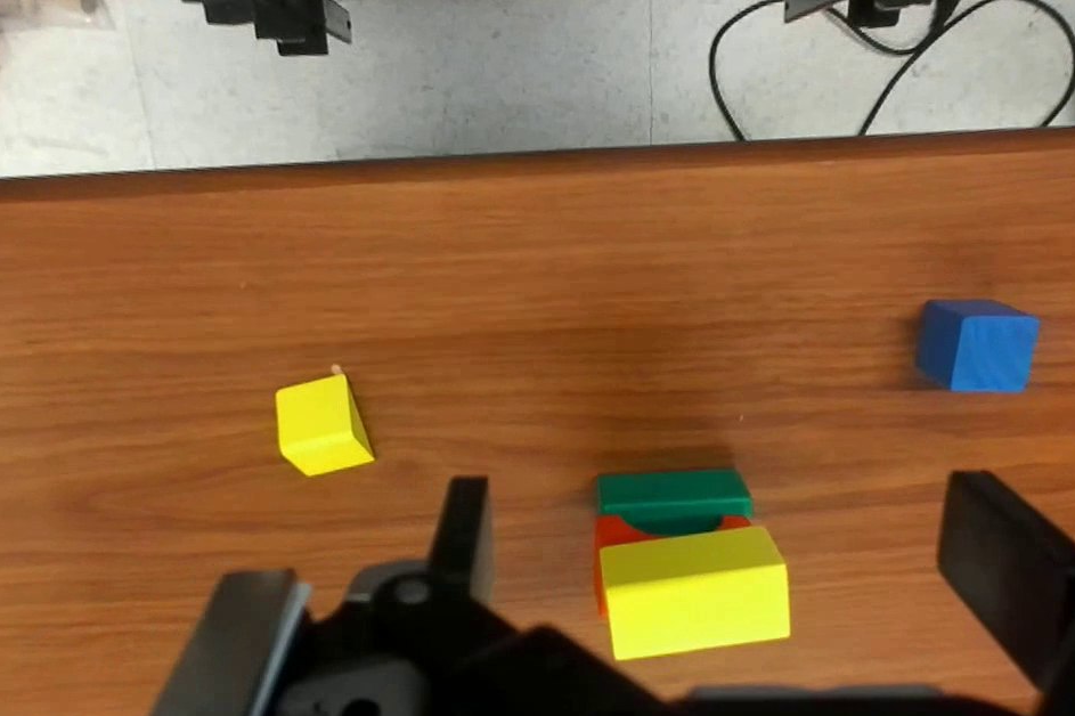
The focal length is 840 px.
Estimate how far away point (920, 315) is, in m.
0.34
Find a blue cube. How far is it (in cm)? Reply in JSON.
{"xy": [976, 334], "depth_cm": 31.1}
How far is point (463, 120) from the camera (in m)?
1.03
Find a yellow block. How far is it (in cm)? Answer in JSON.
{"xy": [693, 585], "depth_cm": 28.0}
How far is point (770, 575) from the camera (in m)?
0.28
